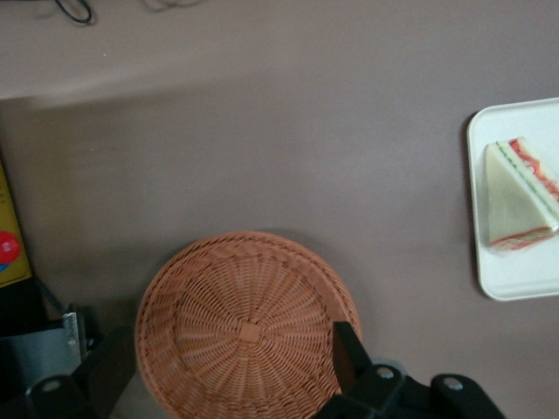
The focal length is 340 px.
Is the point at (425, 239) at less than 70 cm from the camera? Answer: Yes
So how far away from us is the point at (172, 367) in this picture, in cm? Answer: About 46.8 cm
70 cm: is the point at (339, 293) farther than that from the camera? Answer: No
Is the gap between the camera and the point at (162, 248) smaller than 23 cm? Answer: No
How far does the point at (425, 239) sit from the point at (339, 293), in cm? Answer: About 15.2 cm
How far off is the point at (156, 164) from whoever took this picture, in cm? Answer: About 47.4 cm
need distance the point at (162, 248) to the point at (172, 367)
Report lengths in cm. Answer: About 16.5 cm
